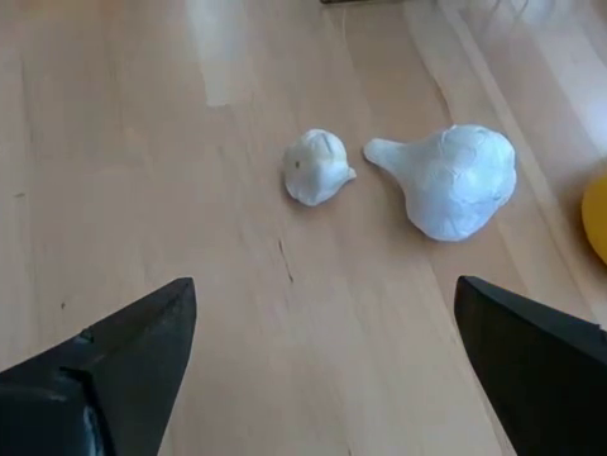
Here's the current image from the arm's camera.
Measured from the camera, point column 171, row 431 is 16.7 cm away.
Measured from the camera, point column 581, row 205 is 24.8 cm away.
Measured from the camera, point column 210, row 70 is 23.5 cm away.
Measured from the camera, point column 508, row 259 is 22.6 cm away.
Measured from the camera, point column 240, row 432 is 17.1 cm away.
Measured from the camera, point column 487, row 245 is 22.7 cm away.
